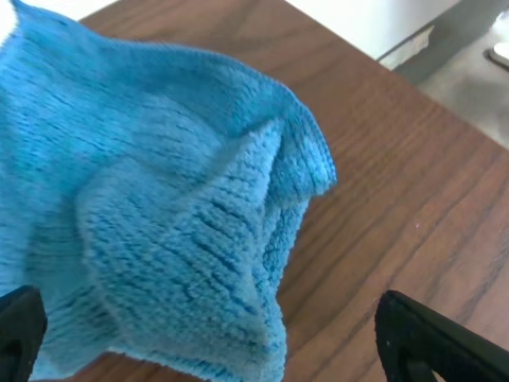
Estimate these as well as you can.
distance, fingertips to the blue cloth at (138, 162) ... 0.08 m
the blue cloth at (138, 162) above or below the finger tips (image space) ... above
